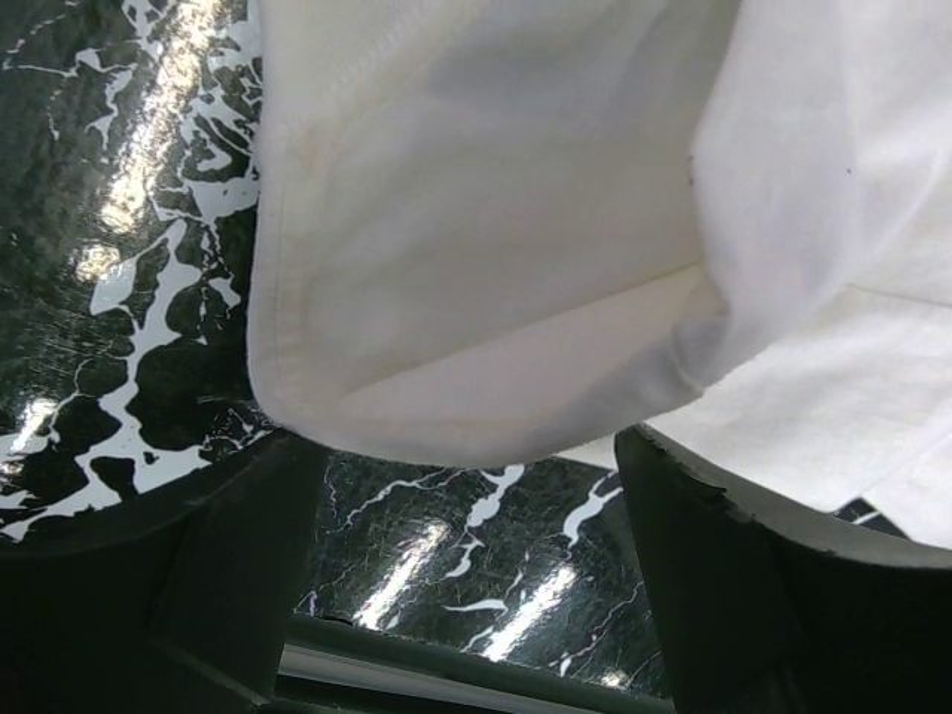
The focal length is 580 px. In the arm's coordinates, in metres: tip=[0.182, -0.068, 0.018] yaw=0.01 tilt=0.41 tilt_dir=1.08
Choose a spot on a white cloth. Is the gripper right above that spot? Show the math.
White cloth: pixel (543, 214)
Where the gripper would land: (462, 412)
Offset right in the image: about 0.019 m
Offset up in the image: about 0.055 m
Image right, in the arm's axes = (cos(yaw), sin(yaw)) = (cos(0.01), sin(0.01)) = (1.000, 0.010)
Image up, in the arm's axes = (-sin(yaw), cos(yaw)) = (-0.010, 1.000)
Move = offset right * image right + offset up * image up = 0.019 * (1.000, 0.010) + 0.055 * (-0.010, 1.000) = (0.018, 0.055) m
Goal = tip + move = (0.182, -0.068) + (0.018, 0.055) = (0.200, -0.013) m
Length of the move = sqrt(0.018^2 + 0.055^2) = 0.058 m
Lined up (within 0.02 m)? 0.058 >= 0.02, so no
